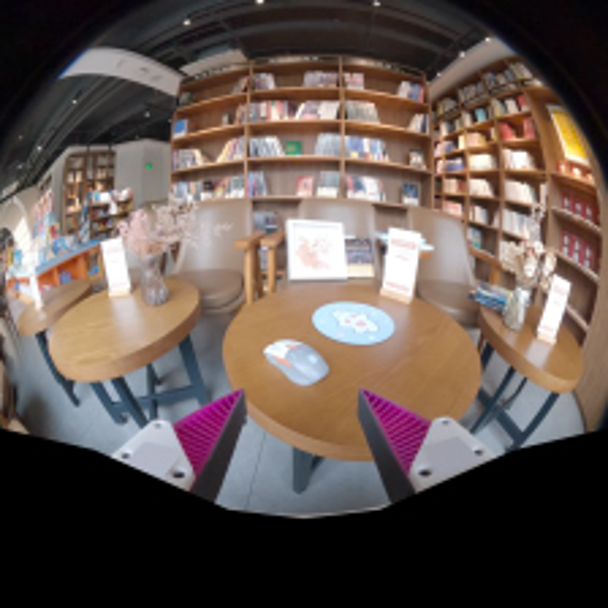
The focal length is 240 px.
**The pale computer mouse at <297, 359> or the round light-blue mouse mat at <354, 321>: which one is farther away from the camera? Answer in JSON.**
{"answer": "round light-blue mouse mat"}

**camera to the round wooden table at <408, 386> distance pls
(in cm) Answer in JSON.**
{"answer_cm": 36.8}

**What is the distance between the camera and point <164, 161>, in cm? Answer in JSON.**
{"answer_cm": 500.0}

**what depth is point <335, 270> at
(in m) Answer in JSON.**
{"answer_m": 1.129}

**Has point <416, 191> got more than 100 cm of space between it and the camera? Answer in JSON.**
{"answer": true}

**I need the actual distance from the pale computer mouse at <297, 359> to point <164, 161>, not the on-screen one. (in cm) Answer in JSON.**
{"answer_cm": 740.8}

